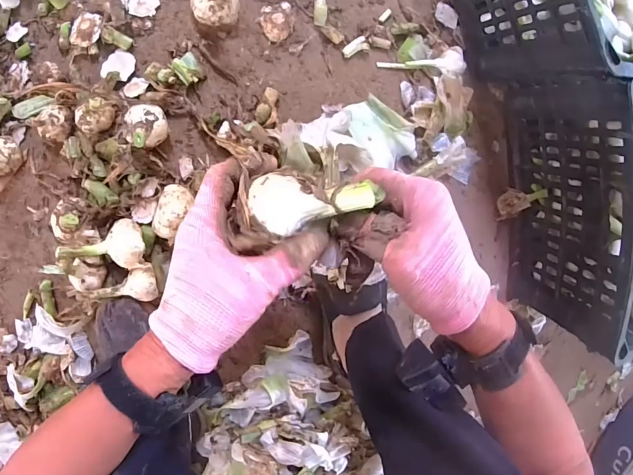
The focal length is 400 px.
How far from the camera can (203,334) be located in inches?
8.61

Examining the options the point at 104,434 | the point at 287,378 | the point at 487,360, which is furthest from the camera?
the point at 287,378

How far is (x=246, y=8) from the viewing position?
0.391 metres

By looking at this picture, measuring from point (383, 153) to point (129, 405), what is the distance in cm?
35.8

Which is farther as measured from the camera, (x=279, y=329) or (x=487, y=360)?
(x=279, y=329)

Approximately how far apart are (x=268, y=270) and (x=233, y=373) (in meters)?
0.308

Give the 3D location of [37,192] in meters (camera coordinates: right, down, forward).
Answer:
(-0.322, -0.063, 0.382)

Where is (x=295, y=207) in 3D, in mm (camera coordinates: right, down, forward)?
(-13, -19, 250)

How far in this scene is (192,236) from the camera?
0.231 meters

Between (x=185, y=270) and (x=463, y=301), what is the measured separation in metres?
0.172

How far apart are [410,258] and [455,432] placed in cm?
12.6

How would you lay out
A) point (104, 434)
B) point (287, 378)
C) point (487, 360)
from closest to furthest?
point (104, 434) → point (487, 360) → point (287, 378)

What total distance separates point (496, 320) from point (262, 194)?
0.172m

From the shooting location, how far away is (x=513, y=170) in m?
0.509

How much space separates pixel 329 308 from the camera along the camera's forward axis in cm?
43.5

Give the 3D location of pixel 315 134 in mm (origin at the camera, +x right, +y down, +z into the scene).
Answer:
(2, -111, 421)

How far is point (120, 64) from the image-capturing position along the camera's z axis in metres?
0.368

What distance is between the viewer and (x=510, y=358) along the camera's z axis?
0.780 ft

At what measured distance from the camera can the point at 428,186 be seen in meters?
0.244

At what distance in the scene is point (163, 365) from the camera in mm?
215

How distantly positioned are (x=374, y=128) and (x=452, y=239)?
0.239 m

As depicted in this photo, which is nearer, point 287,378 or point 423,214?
point 423,214
